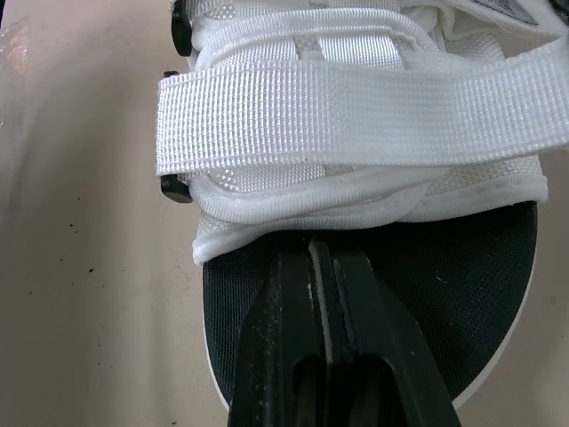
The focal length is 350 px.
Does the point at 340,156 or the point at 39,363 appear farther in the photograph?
the point at 39,363

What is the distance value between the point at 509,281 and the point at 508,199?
0.83 inches

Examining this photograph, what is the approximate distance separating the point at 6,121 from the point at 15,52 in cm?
6.2

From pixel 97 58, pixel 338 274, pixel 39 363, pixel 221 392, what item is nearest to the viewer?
pixel 338 274

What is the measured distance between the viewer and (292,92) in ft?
0.255

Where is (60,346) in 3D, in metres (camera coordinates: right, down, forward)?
(-0.078, 0.044, 0.118)

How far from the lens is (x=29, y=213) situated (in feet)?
0.489

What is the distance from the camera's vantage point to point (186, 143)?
7.9 cm

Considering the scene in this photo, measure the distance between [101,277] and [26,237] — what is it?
46 mm

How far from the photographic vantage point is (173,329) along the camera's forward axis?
0.362 ft

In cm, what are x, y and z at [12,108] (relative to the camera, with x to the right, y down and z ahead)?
(-14.9, -5.8, 18.5)

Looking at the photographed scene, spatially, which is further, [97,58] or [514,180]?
[97,58]

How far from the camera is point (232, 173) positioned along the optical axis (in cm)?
8.3

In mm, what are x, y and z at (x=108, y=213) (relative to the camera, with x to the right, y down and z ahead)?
(-72, -1, 139)

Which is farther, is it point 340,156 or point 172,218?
point 172,218

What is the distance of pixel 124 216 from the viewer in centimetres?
13.6

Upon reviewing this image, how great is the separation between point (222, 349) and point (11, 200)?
0.130 meters

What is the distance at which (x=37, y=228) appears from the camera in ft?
0.473

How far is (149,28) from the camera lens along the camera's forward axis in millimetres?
187

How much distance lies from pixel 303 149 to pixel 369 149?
0.049 feet

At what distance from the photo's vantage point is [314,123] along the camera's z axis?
0.077 m

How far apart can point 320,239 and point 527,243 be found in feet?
0.178

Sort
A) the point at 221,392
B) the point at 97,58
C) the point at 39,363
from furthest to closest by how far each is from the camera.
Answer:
the point at 97,58 > the point at 39,363 > the point at 221,392
